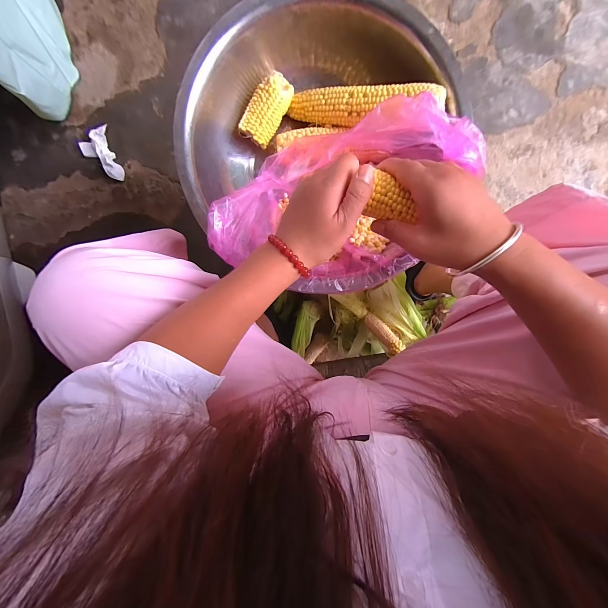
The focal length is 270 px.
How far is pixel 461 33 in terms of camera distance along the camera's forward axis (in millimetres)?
631

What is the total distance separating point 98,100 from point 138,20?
202 mm

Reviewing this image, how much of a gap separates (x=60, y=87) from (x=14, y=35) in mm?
81

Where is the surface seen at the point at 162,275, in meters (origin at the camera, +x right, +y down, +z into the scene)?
(-0.147, -0.030, 0.282)

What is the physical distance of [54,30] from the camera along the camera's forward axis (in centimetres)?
52.1

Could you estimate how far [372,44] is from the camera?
1.085 ft

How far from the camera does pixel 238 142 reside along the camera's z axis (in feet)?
1.284

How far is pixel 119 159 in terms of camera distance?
0.653 meters

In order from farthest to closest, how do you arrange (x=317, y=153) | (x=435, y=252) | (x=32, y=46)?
(x=32, y=46), (x=317, y=153), (x=435, y=252)

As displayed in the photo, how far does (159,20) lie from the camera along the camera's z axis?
0.624 meters

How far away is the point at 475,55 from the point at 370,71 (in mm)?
502

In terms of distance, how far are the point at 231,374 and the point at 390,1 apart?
1.491ft

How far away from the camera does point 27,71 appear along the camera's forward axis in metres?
0.468

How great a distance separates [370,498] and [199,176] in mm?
362

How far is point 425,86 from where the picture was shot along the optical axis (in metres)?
0.302

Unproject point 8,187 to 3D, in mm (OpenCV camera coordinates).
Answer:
(-708, -280, 650)

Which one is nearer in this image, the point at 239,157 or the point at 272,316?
the point at 239,157

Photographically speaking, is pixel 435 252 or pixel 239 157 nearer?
pixel 435 252

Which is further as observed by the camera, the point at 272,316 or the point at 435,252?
the point at 272,316

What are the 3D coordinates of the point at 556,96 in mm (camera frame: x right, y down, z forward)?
(603, -496, 648)

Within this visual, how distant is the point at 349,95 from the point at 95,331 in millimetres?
384

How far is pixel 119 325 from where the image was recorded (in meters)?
0.259

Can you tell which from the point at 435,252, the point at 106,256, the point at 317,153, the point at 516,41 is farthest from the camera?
the point at 516,41
